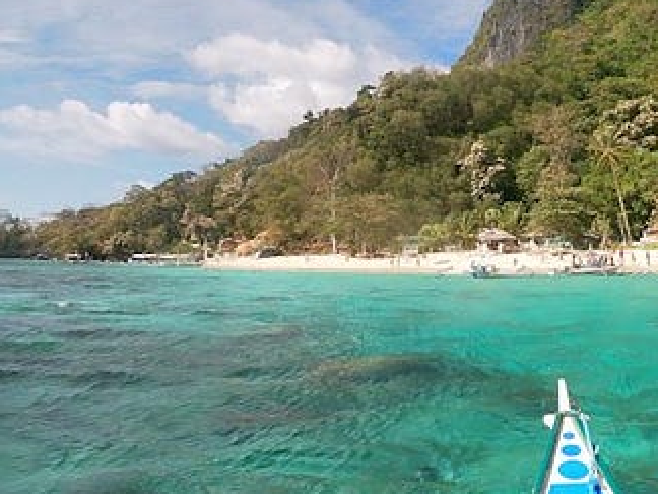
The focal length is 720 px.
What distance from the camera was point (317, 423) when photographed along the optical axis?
555 inches

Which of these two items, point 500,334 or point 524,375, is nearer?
point 524,375

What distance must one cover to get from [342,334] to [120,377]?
8.99 metres

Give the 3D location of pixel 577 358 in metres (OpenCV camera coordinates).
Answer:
(6.90, 3.11, 19.06)

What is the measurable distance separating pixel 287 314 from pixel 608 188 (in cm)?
4606

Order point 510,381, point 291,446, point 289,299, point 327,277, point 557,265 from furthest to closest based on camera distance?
point 327,277, point 557,265, point 289,299, point 510,381, point 291,446

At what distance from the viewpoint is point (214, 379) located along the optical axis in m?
19.5

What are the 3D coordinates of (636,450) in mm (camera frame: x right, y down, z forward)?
(4909, 3263, 10724)

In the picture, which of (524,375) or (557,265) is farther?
(557,265)

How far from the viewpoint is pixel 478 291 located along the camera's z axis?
43.8m

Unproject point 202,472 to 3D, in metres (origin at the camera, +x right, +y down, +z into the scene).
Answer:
(-1.89, 3.48, 11.44)

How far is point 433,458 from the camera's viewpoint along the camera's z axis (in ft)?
37.5

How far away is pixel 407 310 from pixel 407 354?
14.1 meters

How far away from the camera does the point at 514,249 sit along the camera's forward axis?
74.4 meters

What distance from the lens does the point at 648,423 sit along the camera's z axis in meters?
12.1

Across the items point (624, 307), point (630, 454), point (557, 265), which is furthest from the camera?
point (557, 265)

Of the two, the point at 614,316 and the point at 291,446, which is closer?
the point at 291,446

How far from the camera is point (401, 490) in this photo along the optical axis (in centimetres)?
1007

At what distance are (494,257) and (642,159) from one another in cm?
2246

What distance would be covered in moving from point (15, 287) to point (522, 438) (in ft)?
194

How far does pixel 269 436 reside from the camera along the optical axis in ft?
44.0

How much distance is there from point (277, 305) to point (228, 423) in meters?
26.9

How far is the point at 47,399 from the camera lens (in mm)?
17698
